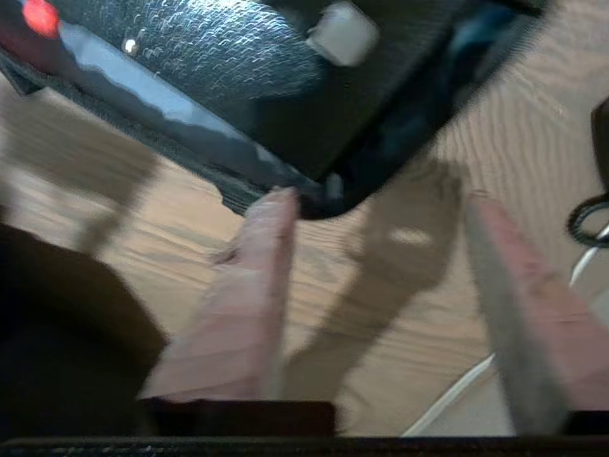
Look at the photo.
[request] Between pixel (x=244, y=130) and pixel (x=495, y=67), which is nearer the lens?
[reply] pixel (x=495, y=67)
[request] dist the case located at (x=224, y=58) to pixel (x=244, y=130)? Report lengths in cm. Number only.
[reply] 4.3
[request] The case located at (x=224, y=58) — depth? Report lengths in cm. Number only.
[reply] 23.4
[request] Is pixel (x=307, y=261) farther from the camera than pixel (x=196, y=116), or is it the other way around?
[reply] pixel (x=307, y=261)
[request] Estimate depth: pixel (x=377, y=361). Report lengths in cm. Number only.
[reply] 63.6
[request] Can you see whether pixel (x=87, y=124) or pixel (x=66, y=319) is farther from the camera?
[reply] pixel (x=66, y=319)
